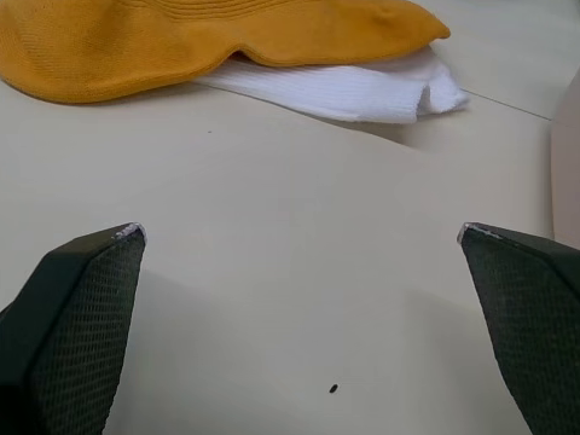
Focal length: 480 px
nearer the camera, pixel <34, 47> or pixel <335, 67>:
Pixel <34, 47>.
farther of pixel <360, 218> and pixel <377, 303>:
Pixel <360, 218>.
closer: pixel <380, 133> or pixel <489, 302>:
Pixel <489, 302>.
pixel <139, 250> camera distance:
96mm.
real distance pixel <139, 250> to pixel <360, 218>:
76mm.
